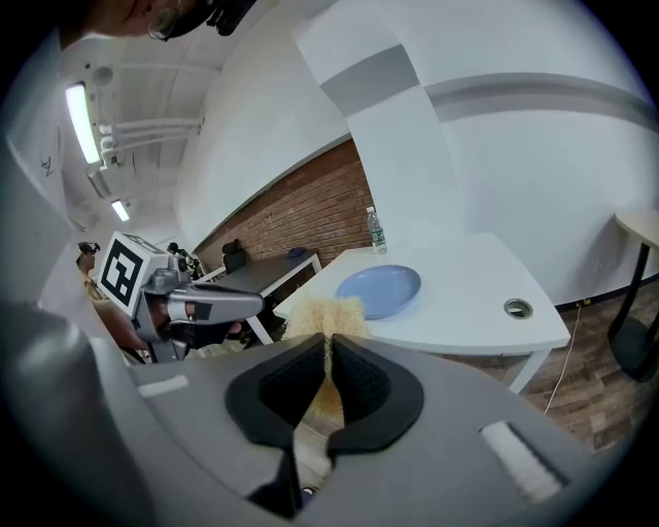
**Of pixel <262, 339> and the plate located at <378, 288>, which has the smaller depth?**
plate located at <378, 288>

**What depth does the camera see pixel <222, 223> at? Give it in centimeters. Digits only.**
202.6

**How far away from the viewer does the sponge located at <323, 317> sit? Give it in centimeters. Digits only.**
11.4

